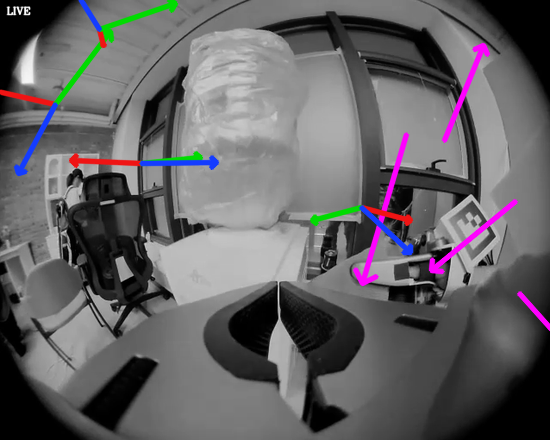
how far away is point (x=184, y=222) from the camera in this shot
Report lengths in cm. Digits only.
120.3
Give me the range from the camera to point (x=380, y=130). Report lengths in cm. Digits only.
49.2
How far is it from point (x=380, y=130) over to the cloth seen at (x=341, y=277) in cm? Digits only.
79.4
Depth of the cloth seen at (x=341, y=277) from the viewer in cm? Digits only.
16.3
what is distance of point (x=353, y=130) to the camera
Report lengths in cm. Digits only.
59.6
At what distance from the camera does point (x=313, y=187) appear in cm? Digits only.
75.2
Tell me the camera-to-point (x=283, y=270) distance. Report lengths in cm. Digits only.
17.0
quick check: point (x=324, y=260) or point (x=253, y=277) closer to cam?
point (x=253, y=277)
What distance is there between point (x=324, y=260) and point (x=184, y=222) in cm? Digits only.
134.3
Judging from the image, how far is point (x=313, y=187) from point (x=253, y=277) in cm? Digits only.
69.6
